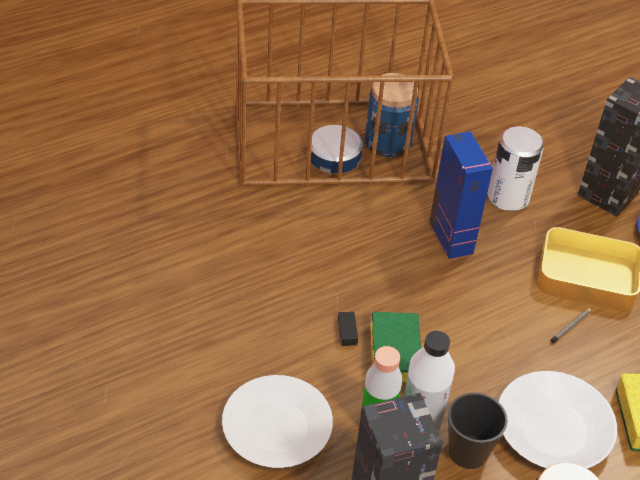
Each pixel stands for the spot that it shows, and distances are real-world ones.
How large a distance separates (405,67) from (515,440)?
77.9cm

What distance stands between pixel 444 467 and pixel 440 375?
0.14 metres

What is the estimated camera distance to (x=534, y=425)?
148.9 cm

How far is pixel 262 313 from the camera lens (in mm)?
1598

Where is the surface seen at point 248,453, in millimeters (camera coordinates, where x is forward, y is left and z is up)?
(1423, 89, -265)

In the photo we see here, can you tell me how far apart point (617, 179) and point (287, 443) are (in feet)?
2.17

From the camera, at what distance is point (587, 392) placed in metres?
1.51

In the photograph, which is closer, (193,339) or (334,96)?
(193,339)

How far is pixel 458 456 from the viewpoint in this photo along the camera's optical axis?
142.8 centimetres

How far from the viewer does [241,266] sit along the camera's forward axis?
165.6 centimetres

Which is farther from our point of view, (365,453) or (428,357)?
(428,357)

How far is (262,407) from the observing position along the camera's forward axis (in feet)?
4.87

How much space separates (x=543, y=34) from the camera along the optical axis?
2084 mm

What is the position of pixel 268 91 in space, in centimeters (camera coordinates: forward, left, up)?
(187.9, 8.4, 24.3)

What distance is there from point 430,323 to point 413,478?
14.15 inches

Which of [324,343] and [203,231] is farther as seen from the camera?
[203,231]

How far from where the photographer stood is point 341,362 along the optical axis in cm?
154.7
